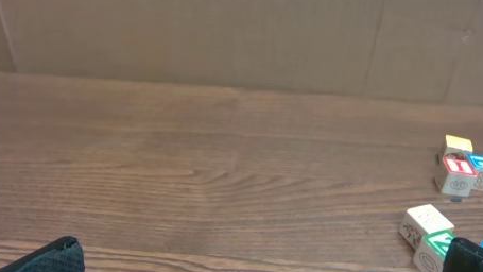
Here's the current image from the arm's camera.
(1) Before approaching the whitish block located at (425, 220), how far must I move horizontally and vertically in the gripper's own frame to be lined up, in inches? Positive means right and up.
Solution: 6.0, -5.3
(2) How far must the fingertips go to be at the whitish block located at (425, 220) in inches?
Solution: 10.5
